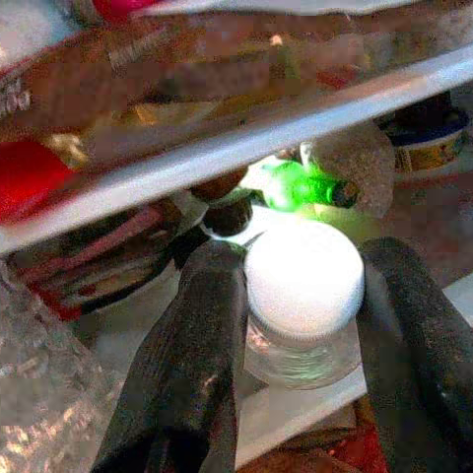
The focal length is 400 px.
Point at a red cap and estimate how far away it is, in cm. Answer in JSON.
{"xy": [14, 177], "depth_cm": 13.1}
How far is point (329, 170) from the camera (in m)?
0.462
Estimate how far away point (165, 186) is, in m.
0.146
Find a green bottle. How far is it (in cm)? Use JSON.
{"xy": [290, 186], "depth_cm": 50.5}
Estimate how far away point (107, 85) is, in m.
0.130
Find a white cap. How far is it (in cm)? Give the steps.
Position in the image: (303, 265)
Endpoints: (298, 222), (313, 340)
Span in pixels = √((313 − 298)² + (340 − 222)²) = 119 px
True span ≈ 2.8 cm
Distance = focal length × true span / span in pixels = 400 × 2.8 / 119 = 9.4 cm
